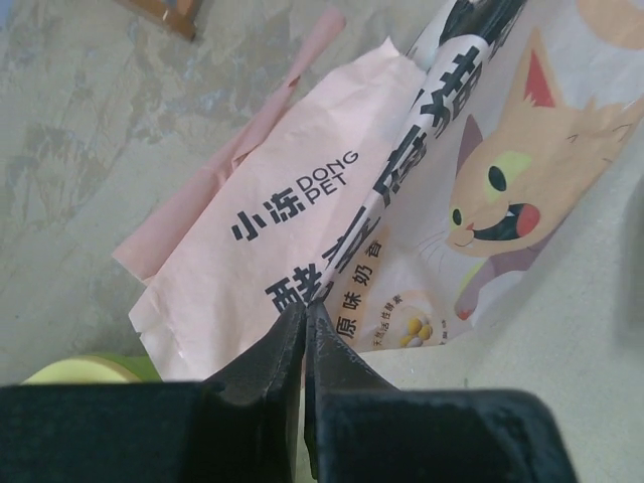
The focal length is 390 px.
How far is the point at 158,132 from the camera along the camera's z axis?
334 mm

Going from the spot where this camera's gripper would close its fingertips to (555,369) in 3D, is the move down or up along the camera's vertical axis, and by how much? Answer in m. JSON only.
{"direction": "down", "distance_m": 0.059}

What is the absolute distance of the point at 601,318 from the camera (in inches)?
10.00

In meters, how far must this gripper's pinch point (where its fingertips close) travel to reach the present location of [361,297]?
0.02

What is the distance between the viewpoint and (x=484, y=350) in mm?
272

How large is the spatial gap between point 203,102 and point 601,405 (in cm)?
36.7

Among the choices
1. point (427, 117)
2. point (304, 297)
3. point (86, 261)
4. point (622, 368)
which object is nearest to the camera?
point (427, 117)

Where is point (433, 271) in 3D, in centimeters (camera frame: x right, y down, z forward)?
(4.8, 1.2, 17.6)

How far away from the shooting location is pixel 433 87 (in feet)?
0.42

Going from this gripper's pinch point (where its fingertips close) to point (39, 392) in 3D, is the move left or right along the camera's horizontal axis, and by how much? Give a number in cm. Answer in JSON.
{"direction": "left", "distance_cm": 1.7}

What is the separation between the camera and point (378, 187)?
131 mm

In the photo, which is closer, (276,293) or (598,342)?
(276,293)

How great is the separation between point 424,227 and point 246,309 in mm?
83

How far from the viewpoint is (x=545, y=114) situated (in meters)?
0.16

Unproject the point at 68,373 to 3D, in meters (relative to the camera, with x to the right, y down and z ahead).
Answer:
(-0.167, 0.083, 0.250)

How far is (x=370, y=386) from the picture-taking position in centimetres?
7.6

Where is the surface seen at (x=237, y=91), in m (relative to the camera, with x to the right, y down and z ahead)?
(-0.072, -0.124, 0.315)

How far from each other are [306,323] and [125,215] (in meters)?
0.29

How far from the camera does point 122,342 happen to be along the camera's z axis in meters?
0.35

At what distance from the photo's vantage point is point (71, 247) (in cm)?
36.0

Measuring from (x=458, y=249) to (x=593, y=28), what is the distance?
101 millimetres

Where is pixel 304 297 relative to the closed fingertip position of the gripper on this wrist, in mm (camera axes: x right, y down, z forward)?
(-1, -4, 5)

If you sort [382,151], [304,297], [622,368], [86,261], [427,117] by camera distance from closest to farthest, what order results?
[427,117], [304,297], [382,151], [622,368], [86,261]

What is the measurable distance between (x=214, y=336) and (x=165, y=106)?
25.1 centimetres

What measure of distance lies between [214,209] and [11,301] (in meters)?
0.34

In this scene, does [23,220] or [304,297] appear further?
[23,220]

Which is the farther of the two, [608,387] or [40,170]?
[40,170]
